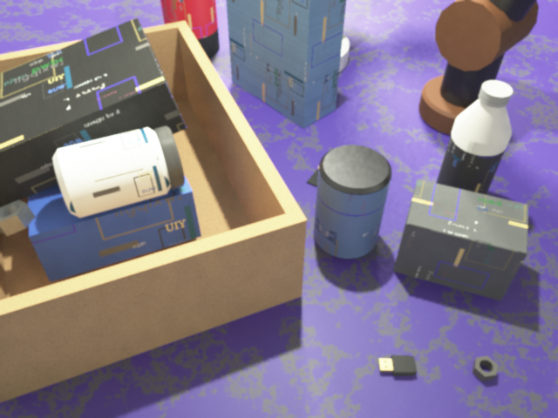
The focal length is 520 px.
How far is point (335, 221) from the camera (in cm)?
53.6
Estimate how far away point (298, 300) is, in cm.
54.1
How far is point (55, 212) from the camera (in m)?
0.525
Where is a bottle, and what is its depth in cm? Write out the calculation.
Location: (478, 141)
Endpoints: (454, 127), (507, 144)
Size in pixels = √((507 − 454)² + (144 − 127)²) = 56 px
True size ≈ 5.7 cm
Distance = focal length × true size / size in pixels = 520 × 5.7 / 56 = 52.9 cm
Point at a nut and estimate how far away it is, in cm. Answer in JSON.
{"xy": [15, 218], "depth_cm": 49.7}
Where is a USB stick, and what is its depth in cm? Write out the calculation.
Location: (398, 366)
Endpoints: (379, 365), (415, 365)
Size in pixels = 415 − 379 = 36 px
True size ≈ 3.3 cm
Distance = focal length × true size / size in pixels = 520 × 3.3 / 36 = 47.7 cm
